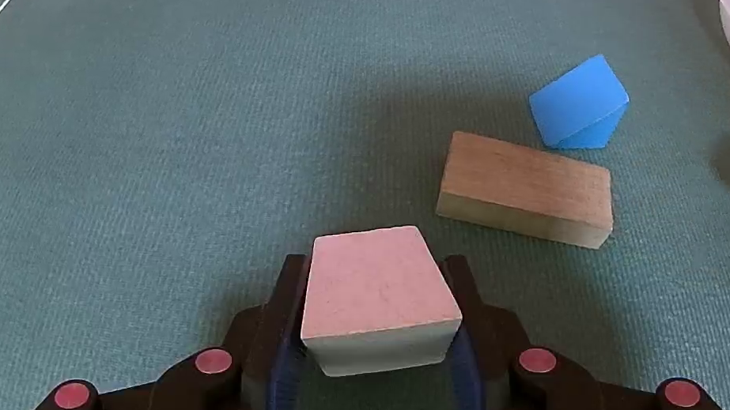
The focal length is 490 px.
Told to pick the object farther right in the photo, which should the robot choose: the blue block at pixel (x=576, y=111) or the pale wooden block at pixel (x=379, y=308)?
the blue block
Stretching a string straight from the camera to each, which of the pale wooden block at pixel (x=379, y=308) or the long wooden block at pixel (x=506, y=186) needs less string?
the pale wooden block
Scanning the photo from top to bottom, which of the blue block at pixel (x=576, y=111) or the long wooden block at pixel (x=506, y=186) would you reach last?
the long wooden block
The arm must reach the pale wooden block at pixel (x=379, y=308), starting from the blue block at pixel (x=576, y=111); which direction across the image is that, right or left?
left
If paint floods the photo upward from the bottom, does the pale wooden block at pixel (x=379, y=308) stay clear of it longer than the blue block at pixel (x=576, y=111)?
no
